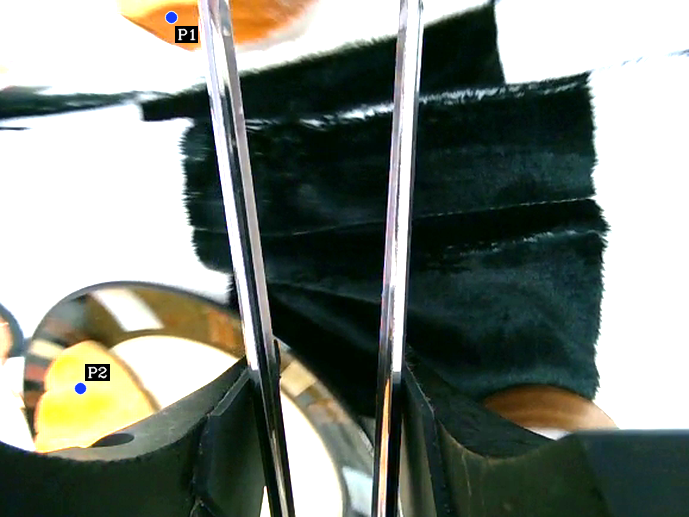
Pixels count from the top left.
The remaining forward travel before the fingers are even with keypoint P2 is 3 centimetres.
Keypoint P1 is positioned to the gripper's left.
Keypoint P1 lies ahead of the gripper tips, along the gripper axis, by 9 centimetres.
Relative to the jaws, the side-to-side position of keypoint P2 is 12 centimetres left.
